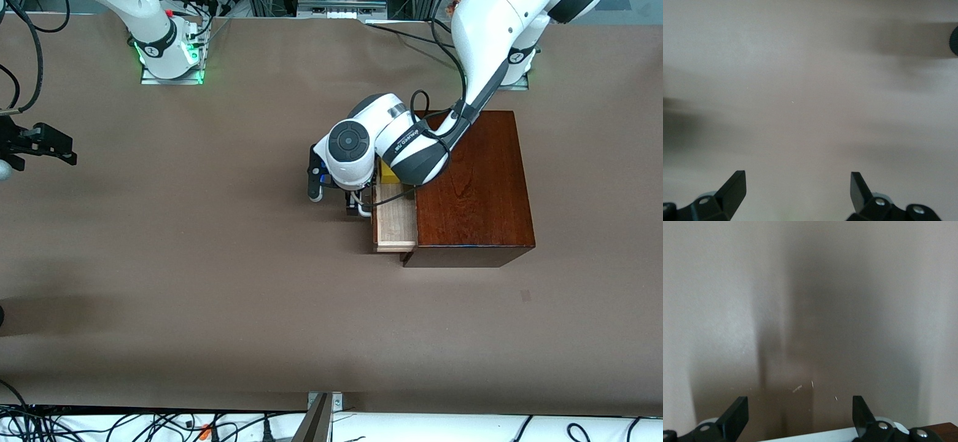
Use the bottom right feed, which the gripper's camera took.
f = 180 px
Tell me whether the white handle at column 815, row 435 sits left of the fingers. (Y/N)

N

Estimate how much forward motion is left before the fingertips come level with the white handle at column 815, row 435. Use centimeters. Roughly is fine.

Close to 2 cm.

